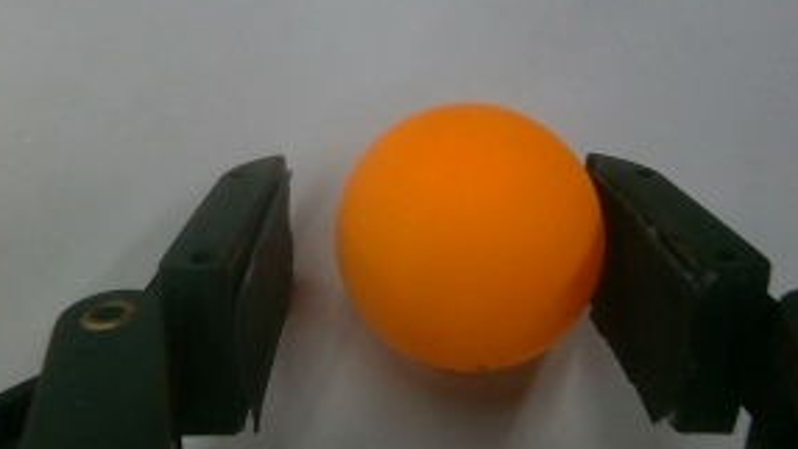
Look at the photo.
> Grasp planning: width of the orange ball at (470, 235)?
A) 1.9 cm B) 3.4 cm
B) 3.4 cm
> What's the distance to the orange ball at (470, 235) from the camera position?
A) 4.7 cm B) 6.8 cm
B) 6.8 cm
